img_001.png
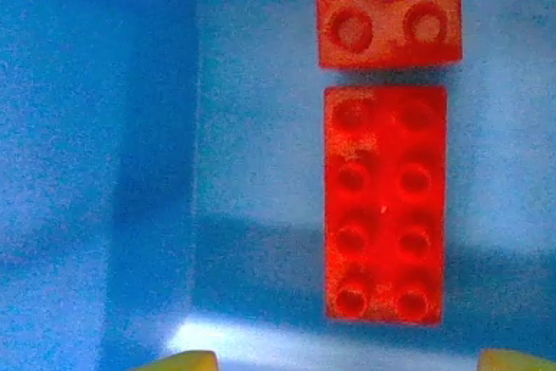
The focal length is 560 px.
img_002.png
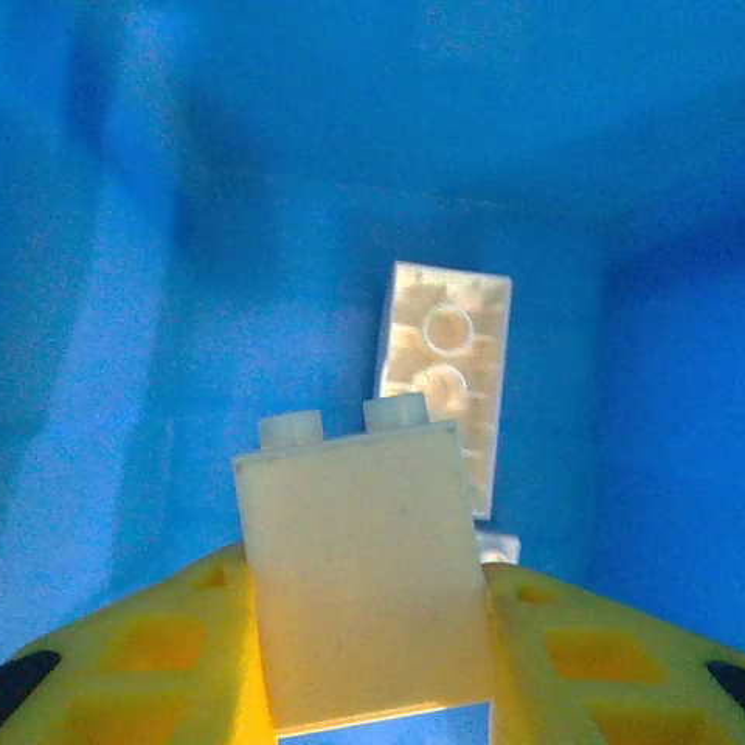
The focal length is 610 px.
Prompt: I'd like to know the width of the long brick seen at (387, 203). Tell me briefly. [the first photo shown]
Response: I'd say 31mm.

